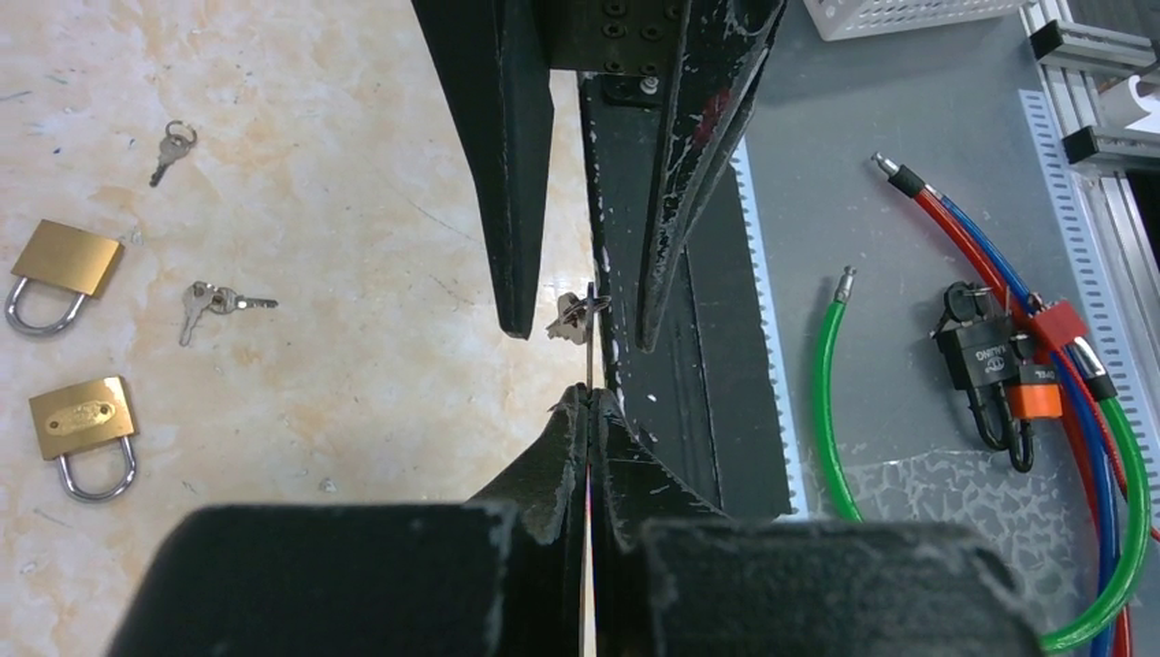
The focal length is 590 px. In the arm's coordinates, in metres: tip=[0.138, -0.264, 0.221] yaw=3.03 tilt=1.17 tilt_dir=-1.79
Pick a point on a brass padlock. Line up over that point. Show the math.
Brass padlock: pixel (70, 256)
Where the gripper would land: (503, 461)
Error right in the picture ≈ -0.228 m
Error up in the picture ≈ 0.095 m
Picture right, in the arm's axes = (cos(yaw), sin(yaw)) = (cos(3.03), sin(3.03)) = (-0.994, 0.111)
Picture up, in the arm's axes = (-sin(yaw), cos(yaw)) = (-0.111, -0.994)
Move = error right × picture right + error up × picture up = -0.228 × (-0.994, 0.111) + 0.095 × (-0.111, -0.994) = (0.216, -0.120) m
Target = tip + move = (0.138, -0.264) + (0.216, -0.120) = (0.354, -0.384) m
Distance to move = √(0.216² + (-0.120)²) = 0.247 m
Lined up before moving (within 0.02 m)? 0.247 ≥ 0.02, so no
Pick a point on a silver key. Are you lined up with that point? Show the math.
Silver key: pixel (199, 293)
Where the gripper would land: (503, 461)
Error right in the picture ≈ -0.172 m
Error up in the picture ≈ 0.085 m
Picture right, in the arm's axes = (cos(yaw), sin(yaw)) = (cos(3.03), sin(3.03)) = (-0.994, 0.111)
Picture up, in the arm's axes = (-sin(yaw), cos(yaw)) = (-0.111, -0.994)
Move = error right × picture right + error up × picture up = -0.172 × (-0.994, 0.111) + 0.085 × (-0.111, -0.994) = (0.162, -0.104) m
Target = tip + move = (0.138, -0.264) + (0.162, -0.104) = (0.300, -0.368) m
Distance to move = √(0.162² + (-0.104)²) = 0.193 m
Lined up (within 0.02 m)? 0.193 ≥ 0.02, so no
